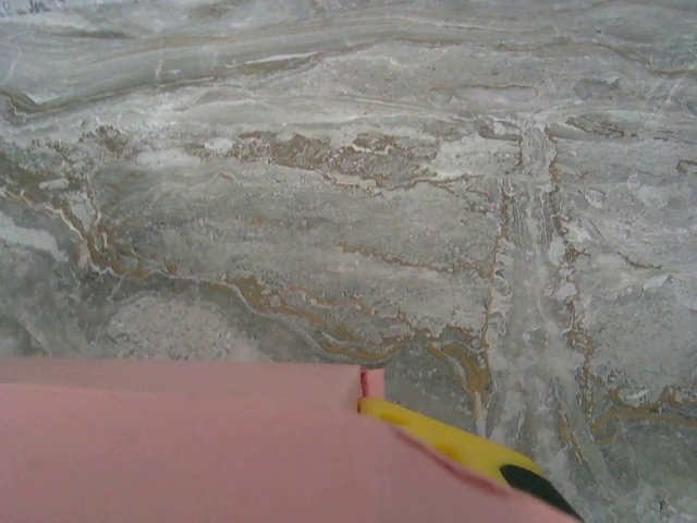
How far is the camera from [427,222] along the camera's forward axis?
8.54 inches

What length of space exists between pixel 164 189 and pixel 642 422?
0.248 metres

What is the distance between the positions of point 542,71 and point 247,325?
0.838 feet

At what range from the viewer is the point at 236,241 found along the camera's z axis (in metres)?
0.214

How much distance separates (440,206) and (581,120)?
116mm

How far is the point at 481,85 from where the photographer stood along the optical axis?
0.278 m

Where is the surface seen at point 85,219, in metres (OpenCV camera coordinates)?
(-0.140, -0.022, 0.224)

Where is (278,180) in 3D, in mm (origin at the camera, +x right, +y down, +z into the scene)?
(-40, -45, 236)

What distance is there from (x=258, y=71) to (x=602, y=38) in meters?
0.249

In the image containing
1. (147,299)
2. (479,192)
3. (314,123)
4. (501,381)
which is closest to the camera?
(501,381)

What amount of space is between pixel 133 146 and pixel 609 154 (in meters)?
0.279

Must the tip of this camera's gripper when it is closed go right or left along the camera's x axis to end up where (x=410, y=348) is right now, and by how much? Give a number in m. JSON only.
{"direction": "right", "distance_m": 0.024}

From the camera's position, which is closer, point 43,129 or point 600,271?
point 600,271

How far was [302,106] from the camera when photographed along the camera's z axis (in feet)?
0.888

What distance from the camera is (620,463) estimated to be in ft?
0.505

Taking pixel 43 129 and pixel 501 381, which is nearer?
pixel 501 381

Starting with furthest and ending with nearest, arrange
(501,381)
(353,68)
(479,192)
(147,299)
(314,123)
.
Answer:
(353,68) → (314,123) → (479,192) → (147,299) → (501,381)

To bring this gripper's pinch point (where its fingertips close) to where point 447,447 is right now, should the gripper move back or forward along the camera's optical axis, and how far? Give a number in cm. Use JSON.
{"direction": "back", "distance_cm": 2.1}

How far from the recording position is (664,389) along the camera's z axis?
6.62 inches

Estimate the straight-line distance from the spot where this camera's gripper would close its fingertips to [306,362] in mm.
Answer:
87

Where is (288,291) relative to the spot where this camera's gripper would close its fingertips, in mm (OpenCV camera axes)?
(-30, -22, 104)

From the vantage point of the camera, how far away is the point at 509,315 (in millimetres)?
188

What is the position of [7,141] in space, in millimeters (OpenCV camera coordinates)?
(-211, -74, 259)

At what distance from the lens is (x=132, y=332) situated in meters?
0.187

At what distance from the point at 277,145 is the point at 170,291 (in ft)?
0.349

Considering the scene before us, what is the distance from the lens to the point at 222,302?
0.638ft

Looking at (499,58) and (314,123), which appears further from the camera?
(499,58)
